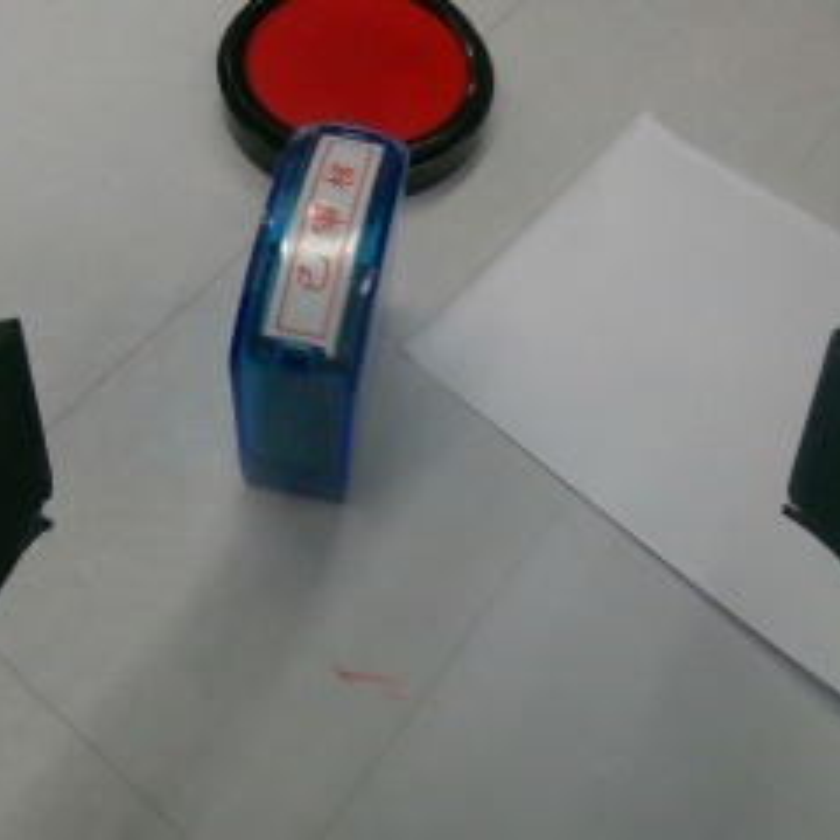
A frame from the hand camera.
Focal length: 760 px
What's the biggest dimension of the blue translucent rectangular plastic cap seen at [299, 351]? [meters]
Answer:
0.068 meters
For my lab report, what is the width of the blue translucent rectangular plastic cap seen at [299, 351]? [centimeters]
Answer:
1.8 centimeters
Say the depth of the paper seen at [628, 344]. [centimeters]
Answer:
17.5 centimeters
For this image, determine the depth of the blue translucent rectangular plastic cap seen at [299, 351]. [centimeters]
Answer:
10.8 centimeters
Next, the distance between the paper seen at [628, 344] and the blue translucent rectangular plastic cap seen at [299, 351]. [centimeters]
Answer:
9.7 centimeters
